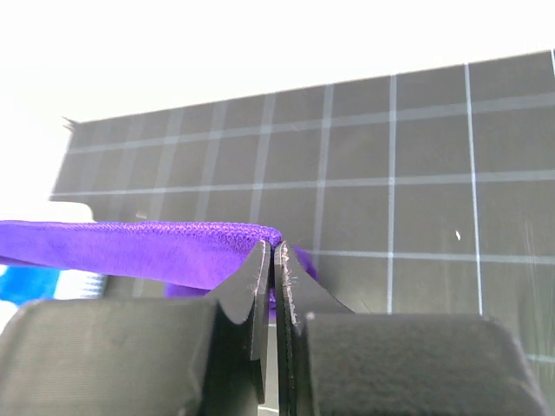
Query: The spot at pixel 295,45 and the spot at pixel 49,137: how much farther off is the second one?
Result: Depth difference is 28.1 cm.
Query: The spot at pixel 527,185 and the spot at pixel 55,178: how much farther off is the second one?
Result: Depth difference is 36.2 cm.
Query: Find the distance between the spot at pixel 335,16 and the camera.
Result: I'd estimate 48.9 cm.
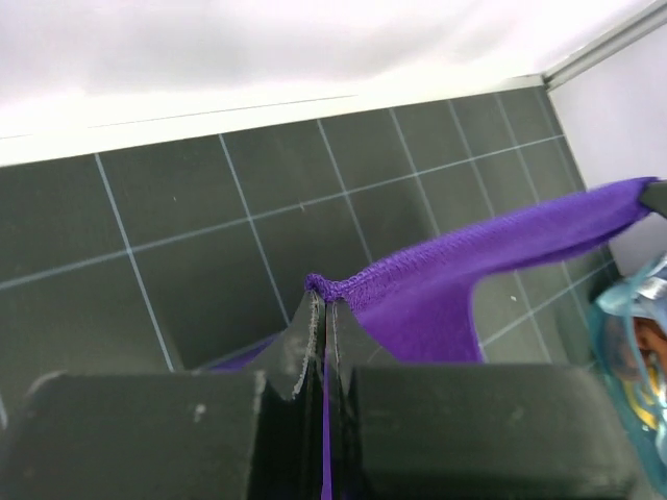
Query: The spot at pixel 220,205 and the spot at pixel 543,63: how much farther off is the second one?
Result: Depth difference is 26.0 cm.
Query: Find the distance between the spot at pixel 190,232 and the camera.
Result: I'd estimate 34.7 cm.
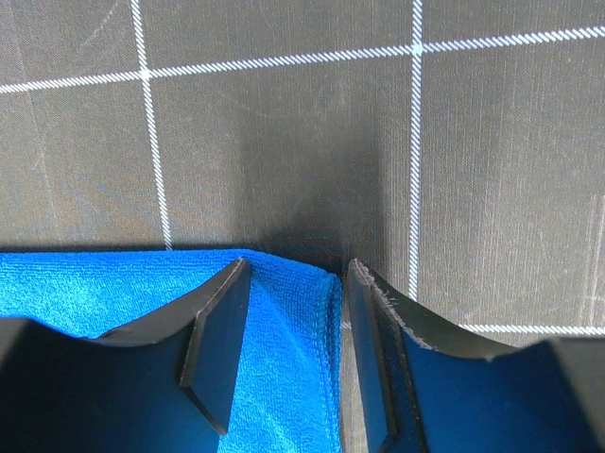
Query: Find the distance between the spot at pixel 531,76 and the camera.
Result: I'd estimate 12.6 cm.
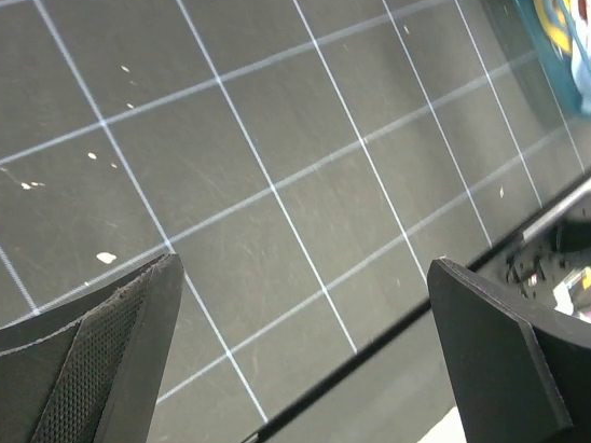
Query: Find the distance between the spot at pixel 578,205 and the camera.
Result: I'd estimate 54.0 cm.
